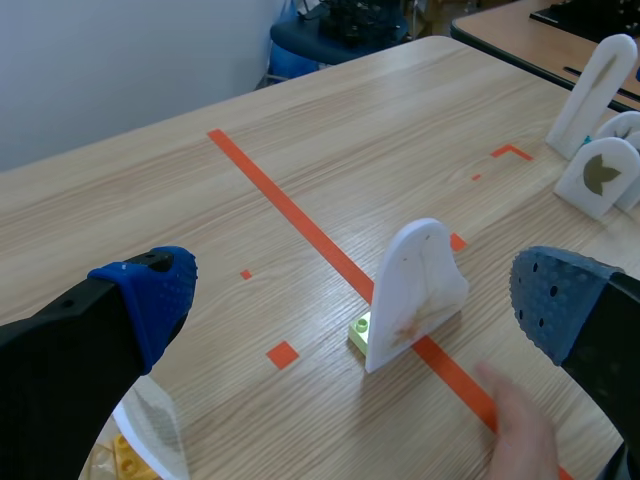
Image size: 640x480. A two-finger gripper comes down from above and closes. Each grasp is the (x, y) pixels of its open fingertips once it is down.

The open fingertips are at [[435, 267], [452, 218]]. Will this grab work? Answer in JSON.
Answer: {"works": false, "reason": "slips"}

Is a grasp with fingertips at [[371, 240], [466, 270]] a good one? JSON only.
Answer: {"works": true}

